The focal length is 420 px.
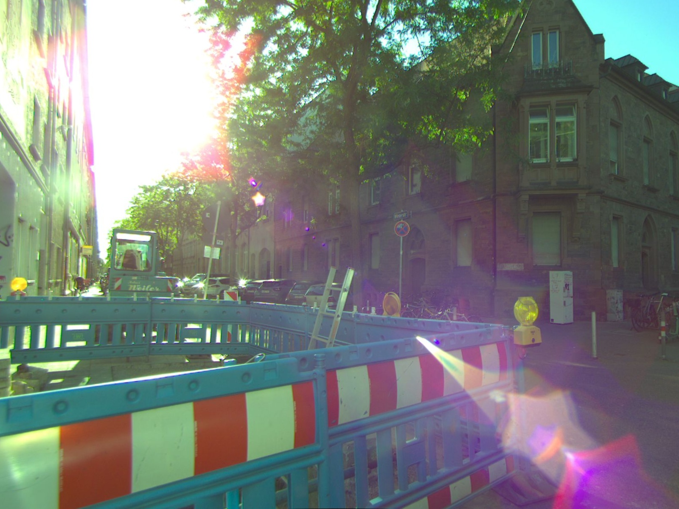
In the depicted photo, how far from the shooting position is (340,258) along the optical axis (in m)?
26.5

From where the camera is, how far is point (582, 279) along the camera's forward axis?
15.5 meters

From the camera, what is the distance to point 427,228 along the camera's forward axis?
19.9m

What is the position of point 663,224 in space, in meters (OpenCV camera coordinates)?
(15.50, -1.39, 19.95)

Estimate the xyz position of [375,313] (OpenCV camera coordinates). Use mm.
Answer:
(376, 589, 4339)

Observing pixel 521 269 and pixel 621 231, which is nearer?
pixel 521 269

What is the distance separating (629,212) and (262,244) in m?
29.9

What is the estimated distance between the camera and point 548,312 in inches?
576

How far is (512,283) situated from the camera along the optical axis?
15.9m

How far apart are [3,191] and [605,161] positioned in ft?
62.7

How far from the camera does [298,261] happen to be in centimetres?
3255

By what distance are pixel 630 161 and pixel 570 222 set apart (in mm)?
5520

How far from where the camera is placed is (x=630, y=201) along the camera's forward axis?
695 inches

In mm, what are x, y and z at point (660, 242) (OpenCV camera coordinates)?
(14870, -535, 19266)

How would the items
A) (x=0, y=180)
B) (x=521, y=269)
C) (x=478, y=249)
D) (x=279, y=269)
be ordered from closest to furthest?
(x=0, y=180) < (x=521, y=269) < (x=478, y=249) < (x=279, y=269)

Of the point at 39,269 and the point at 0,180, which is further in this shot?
the point at 39,269

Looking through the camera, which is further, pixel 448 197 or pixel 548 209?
pixel 448 197

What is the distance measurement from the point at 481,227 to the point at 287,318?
1232cm

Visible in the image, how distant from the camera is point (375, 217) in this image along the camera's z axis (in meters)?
23.3

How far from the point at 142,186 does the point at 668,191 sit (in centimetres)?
4644

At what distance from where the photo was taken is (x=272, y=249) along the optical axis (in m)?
37.6

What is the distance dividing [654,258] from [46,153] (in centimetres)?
2477

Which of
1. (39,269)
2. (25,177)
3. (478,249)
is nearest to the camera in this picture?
(25,177)
